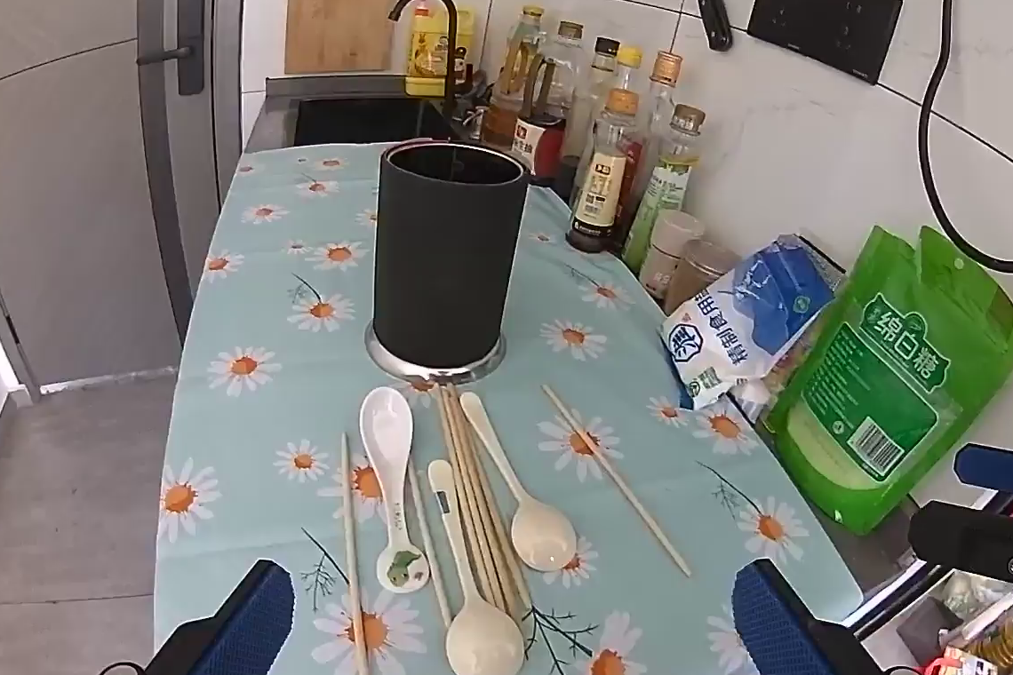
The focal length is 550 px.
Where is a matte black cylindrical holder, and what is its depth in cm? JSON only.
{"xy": [452, 203], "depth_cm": 33.3}
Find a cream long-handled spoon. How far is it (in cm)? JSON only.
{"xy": [541, 532], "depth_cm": 33.1}
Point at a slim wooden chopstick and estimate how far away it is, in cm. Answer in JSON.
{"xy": [551, 395], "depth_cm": 43.9}
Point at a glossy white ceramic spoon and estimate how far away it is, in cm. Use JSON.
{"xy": [403, 567], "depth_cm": 30.6}
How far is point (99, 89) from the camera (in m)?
0.868
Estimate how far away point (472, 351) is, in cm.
43.0
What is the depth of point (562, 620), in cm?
30.3
